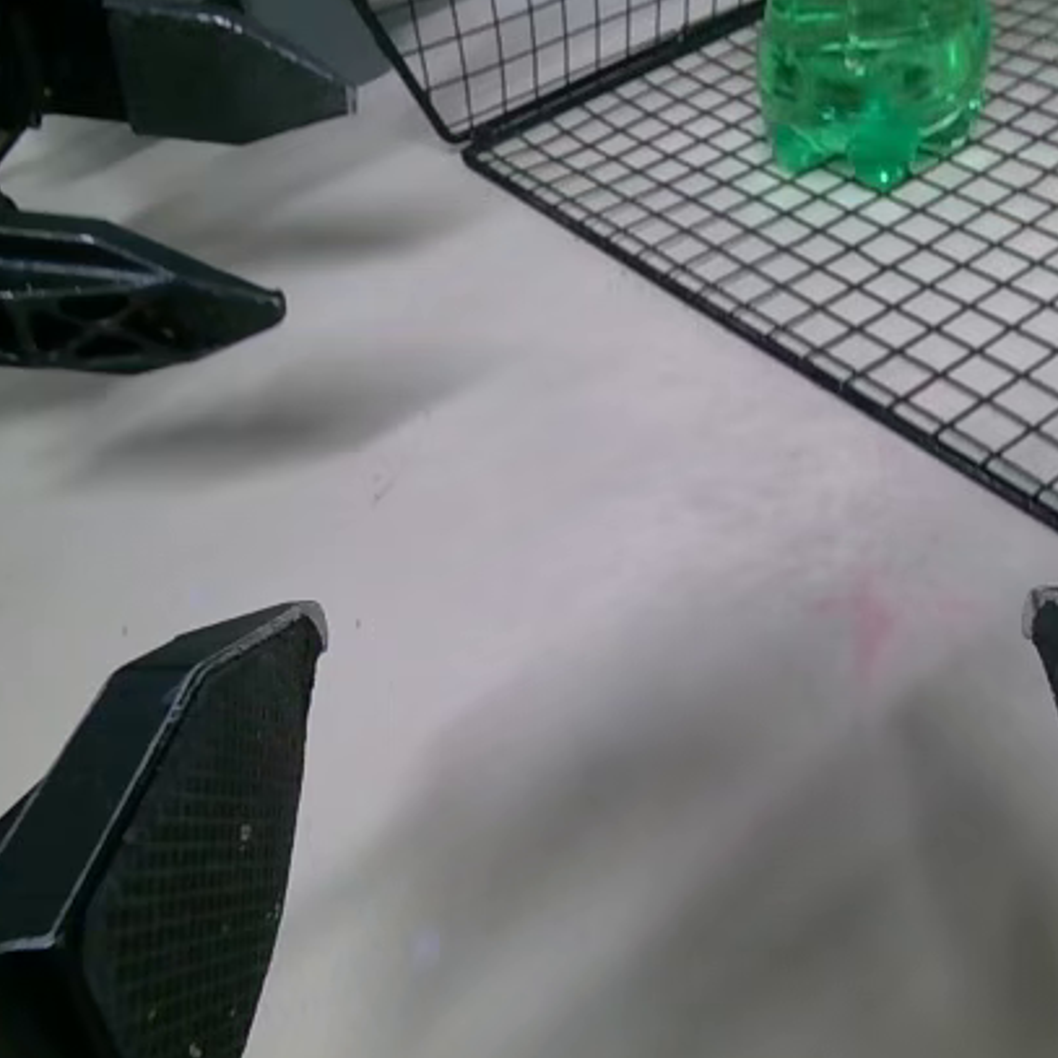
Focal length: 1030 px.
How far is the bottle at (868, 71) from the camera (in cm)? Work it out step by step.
True size ≈ 5.8 cm
Endpoints: (760, 71), (983, 71)
Apparent size = 983 - 760 = 223 px
Depth = focal length · true size / apparent size = 1030 · 5.8 / 223 = 26.8 cm
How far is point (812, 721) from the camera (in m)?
0.170
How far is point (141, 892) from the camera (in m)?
0.064
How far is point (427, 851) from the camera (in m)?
0.161
